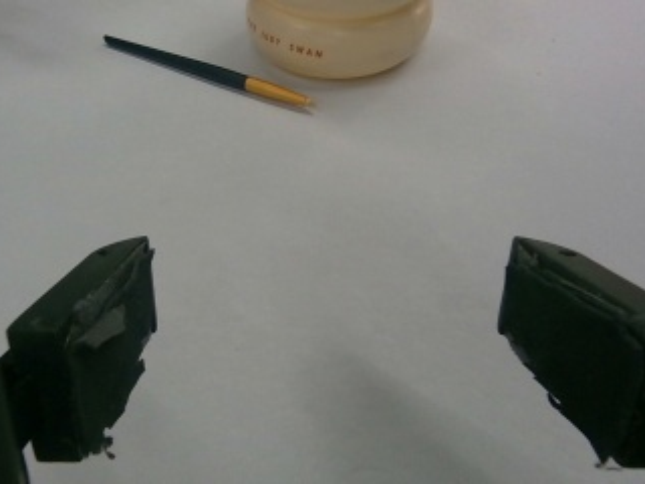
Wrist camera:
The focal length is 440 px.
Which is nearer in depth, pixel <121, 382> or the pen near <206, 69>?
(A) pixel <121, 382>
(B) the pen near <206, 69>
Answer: A
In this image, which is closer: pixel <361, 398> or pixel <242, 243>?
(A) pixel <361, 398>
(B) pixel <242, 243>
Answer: A
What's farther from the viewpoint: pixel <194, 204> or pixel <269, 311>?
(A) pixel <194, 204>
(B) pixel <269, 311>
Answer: A
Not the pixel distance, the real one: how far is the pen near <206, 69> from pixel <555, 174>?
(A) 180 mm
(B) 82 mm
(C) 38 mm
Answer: A
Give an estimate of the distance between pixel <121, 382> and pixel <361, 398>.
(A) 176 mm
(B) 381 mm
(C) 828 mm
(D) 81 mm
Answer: D
